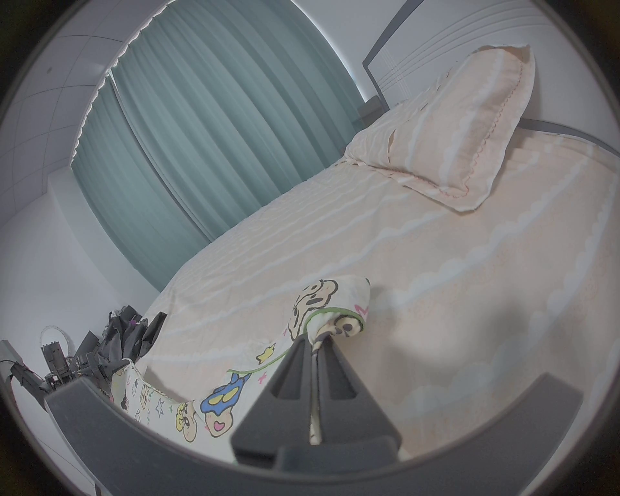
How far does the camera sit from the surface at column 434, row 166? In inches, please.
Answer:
7.4 inches
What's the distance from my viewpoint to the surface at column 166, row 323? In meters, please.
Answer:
0.384 meters
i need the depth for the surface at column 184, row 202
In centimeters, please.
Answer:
129.6 centimeters
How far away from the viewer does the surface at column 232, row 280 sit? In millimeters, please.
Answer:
343 millimeters
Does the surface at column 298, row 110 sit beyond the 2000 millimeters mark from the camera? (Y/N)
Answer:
N
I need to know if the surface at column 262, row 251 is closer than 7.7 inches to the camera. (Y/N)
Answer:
N
